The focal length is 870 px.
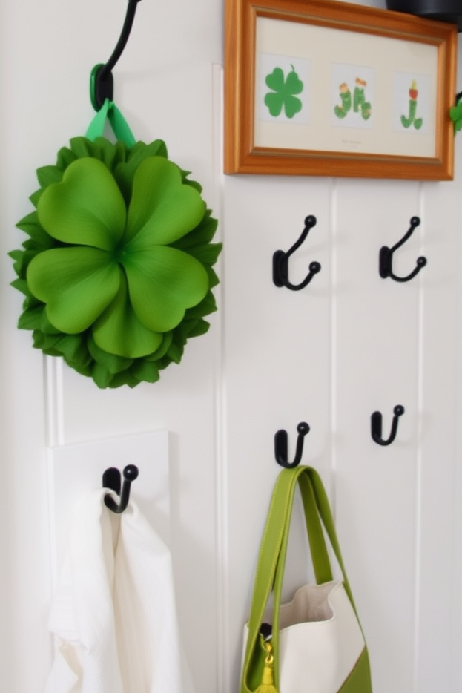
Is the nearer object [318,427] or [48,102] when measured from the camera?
[48,102]

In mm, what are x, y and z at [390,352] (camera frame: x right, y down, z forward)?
(224, 9, 1219)

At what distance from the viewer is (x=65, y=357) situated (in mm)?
849

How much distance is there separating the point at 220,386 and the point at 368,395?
25 cm

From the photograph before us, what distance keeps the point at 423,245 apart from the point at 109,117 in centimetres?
55

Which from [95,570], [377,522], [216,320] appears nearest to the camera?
[95,570]

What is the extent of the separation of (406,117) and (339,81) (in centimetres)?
13

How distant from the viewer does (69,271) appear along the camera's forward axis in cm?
82

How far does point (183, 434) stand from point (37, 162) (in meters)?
0.35

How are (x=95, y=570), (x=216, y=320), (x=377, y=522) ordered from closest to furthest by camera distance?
(x=95, y=570), (x=216, y=320), (x=377, y=522)

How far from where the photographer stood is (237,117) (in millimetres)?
991

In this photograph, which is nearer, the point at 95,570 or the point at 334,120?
the point at 95,570

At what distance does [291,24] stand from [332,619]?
28.3 inches

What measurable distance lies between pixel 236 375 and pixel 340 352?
0.17m

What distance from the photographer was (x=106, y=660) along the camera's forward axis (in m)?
0.86

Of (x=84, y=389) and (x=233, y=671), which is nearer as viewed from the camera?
(x=84, y=389)

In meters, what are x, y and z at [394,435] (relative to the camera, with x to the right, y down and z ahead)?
(0.23, 0.12, 1.19)

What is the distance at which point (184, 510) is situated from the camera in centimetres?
103

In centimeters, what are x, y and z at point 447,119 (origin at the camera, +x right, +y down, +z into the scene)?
(31, -32, 121)

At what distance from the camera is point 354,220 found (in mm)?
1156

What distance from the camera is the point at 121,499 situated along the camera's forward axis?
0.93m

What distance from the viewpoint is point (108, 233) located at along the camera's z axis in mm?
842

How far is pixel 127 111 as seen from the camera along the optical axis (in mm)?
937
